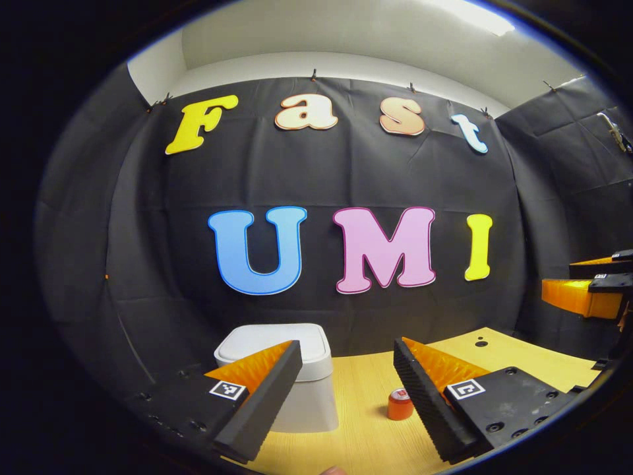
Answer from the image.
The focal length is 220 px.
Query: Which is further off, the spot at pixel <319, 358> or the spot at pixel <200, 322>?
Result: the spot at pixel <200, 322>
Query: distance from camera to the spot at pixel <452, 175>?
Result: about 0.667 metres
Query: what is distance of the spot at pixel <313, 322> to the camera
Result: about 0.680 metres
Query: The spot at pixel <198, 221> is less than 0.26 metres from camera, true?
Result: no
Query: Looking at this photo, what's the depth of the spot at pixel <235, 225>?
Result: about 0.663 metres
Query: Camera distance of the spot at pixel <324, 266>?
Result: about 0.672 metres
